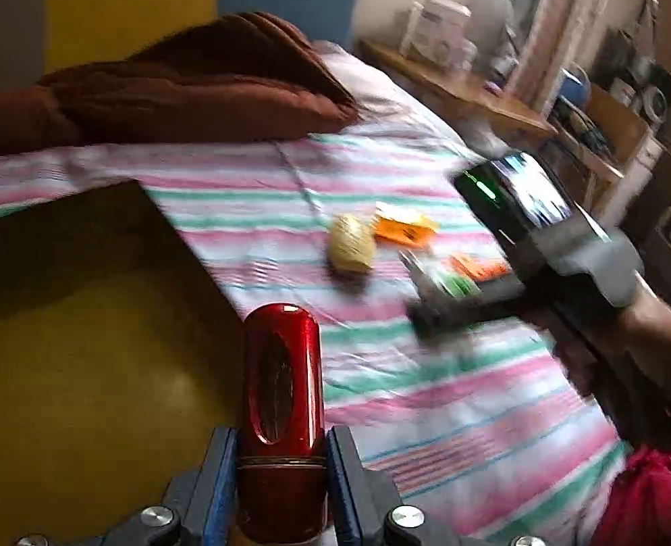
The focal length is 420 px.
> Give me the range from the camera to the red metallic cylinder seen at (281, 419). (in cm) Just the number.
10.9
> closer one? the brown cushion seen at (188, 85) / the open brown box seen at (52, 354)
open brown box
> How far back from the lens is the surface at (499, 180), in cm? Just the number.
23.2
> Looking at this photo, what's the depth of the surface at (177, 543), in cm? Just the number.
6.3
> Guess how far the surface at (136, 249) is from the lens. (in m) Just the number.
0.305
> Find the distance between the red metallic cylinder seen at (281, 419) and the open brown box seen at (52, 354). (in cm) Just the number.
20.3
